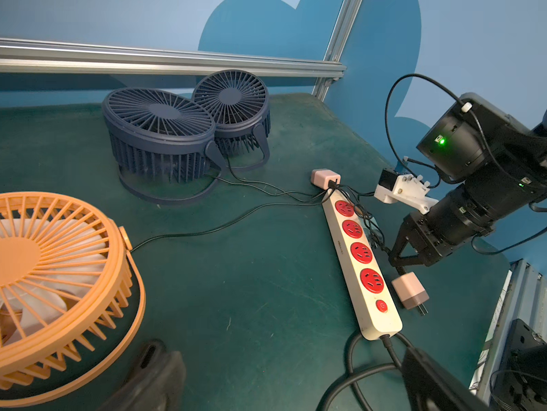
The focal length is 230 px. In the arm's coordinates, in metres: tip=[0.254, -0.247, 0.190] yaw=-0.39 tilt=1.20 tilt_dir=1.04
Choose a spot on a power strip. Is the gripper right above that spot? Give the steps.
Power strip: pixel (376, 311)
Going straight down, the gripper lands at: (235, 396)
Gap right in the image ~ 0.161 m
Gap up in the image ~ 0.082 m
Image right, in the arm's axes = (cos(yaw), sin(yaw)) = (cos(-0.39), sin(-0.39)) = (0.925, -0.380)
Image up, in the arm's axes = (-sin(yaw), cos(yaw)) = (0.380, 0.925)
Move = gap right * image right + gap up * image up = 0.161 * (0.925, -0.380) + 0.082 * (0.380, 0.925) = (0.180, 0.015) m
Target = tip + move = (0.254, -0.247) + (0.180, 0.015) = (0.434, -0.232) m
Distance to move = sqrt(0.180**2 + 0.015**2) = 0.181 m
Lined up (within 0.02 m)? 0.181 >= 0.02, so no
